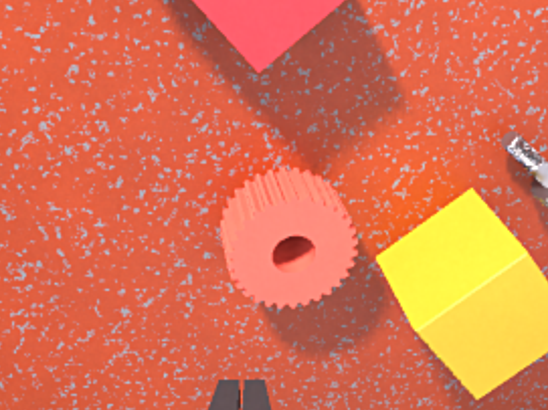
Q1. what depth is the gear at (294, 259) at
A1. 20.9 cm.

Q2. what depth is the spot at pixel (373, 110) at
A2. 20.2 cm.

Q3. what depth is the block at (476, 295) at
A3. 19.4 cm.

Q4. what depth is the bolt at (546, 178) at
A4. 21.3 cm.

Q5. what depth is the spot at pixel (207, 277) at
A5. 22.1 cm.

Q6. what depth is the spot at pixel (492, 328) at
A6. 20.1 cm.

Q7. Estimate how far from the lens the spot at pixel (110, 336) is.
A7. 22.5 cm.

